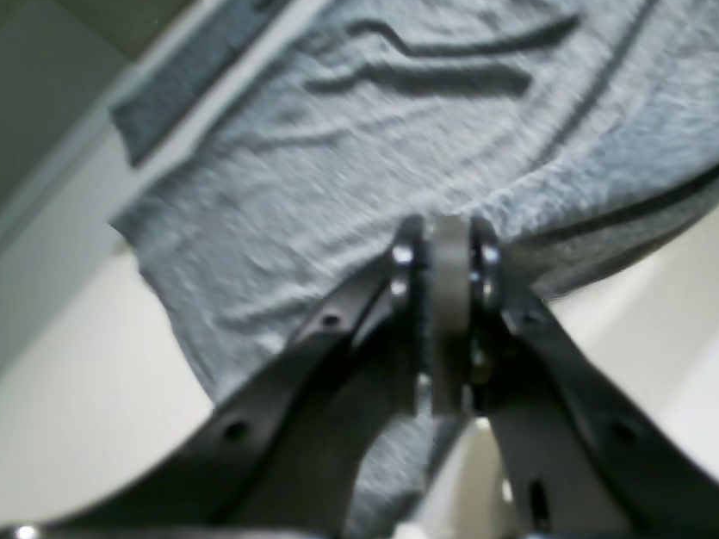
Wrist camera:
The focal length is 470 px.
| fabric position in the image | (364, 166) |
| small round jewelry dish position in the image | Not in view. |
